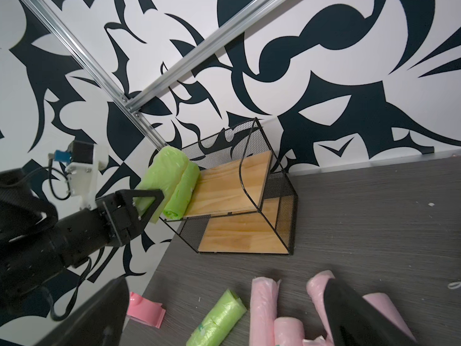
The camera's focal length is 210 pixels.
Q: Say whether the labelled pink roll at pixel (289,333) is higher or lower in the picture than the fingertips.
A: lower
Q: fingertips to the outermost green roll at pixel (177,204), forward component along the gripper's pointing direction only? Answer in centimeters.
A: about 34.1 centimeters
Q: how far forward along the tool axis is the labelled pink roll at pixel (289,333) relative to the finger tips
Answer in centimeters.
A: about 12.9 centimeters
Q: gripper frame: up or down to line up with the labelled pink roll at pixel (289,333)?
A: down
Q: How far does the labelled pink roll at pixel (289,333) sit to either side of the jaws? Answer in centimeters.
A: right 9.5 centimeters
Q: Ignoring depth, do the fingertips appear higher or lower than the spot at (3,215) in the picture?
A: lower
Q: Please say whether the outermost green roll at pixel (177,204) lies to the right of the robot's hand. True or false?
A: false
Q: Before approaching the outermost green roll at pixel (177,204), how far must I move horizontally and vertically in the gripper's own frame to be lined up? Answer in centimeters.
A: left 12.6 centimeters, then down 20.0 centimeters
